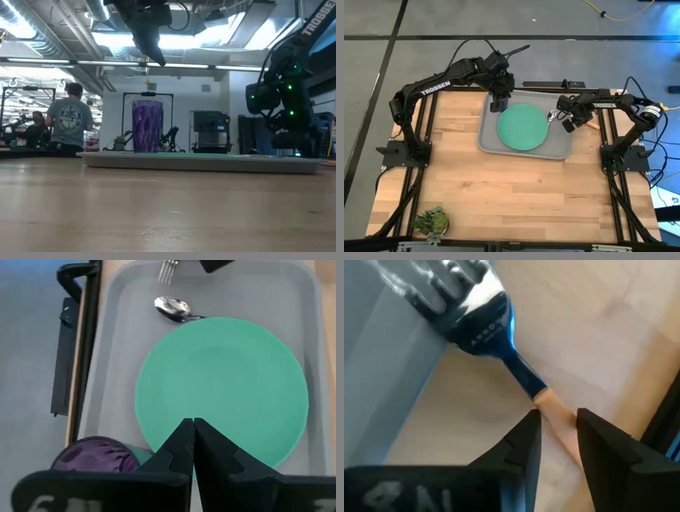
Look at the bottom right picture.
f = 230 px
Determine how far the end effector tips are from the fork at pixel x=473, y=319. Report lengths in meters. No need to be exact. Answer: 0.06 meters
